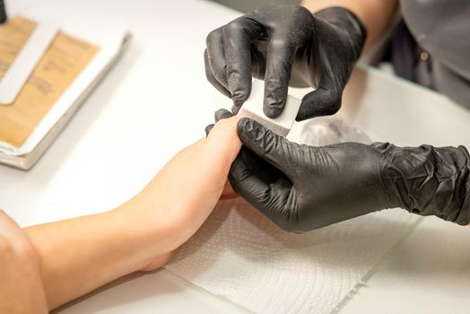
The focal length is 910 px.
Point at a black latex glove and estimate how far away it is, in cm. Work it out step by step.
Location: (285, 56)
Opposite edges: (206, 62), (361, 49)
Apparent size = sqrt((361 - 206)^2 + (62 - 49)^2) = 156 px
True size ≈ 15.5 cm
Depth = focal length * true size / apparent size = 910 * 15.5 / 156 = 90.4 cm
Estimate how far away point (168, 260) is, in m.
0.86
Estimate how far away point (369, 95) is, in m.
1.07
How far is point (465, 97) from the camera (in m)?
1.04
